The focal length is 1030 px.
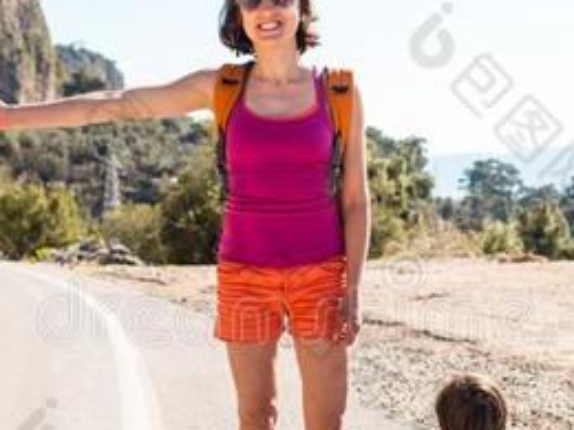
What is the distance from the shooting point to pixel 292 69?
3688mm

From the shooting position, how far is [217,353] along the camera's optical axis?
9.65 metres

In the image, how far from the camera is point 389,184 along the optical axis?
4518cm

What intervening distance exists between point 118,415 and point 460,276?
45.3ft

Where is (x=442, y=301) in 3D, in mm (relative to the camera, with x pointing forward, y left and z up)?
(15442, -2355, -1304)

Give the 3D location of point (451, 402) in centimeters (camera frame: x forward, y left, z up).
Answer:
(372, -60, -69)

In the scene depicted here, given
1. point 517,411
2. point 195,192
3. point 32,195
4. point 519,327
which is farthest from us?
point 32,195

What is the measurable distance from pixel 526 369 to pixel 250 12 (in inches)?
247

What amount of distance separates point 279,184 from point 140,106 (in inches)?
27.0

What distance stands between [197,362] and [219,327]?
5.37m

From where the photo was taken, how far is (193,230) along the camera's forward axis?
36.9 m

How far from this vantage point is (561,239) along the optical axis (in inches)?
2144

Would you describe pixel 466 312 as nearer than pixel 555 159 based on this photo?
Yes

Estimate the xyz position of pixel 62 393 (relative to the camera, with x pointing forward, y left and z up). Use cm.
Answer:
(750, 165, -132)

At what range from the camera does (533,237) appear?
2059 inches

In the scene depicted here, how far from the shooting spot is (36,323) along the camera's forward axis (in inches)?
470

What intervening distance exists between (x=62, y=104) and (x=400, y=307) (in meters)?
11.0

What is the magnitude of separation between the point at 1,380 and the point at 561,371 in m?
4.79

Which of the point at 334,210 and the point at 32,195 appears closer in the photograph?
the point at 334,210

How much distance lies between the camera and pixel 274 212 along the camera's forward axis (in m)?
3.61

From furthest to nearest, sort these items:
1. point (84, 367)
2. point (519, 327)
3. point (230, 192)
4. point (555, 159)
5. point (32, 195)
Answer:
point (32, 195), point (555, 159), point (519, 327), point (84, 367), point (230, 192)

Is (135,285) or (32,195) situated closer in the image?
(135,285)

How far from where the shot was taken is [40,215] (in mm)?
52814
